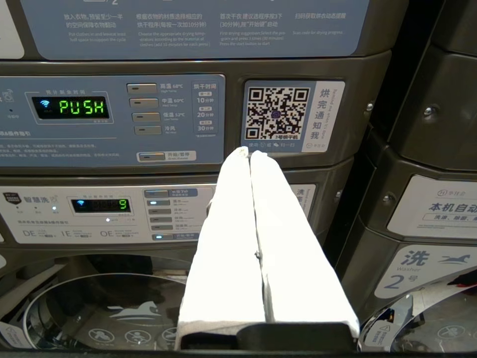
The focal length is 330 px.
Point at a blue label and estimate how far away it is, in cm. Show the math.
Position in the image: (103, 29)
Opposite edges: (31, 30), (361, 30)
Apparent span = 361 − 31 = 330 px
Physical span ≈ 28.1 cm
Depth = focal length × physical span ÷ apparent span = 330 × 28.1 ÷ 330 = 28.1 cm
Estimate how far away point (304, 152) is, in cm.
37.2
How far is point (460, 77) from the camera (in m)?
0.33
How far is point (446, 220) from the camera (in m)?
0.45
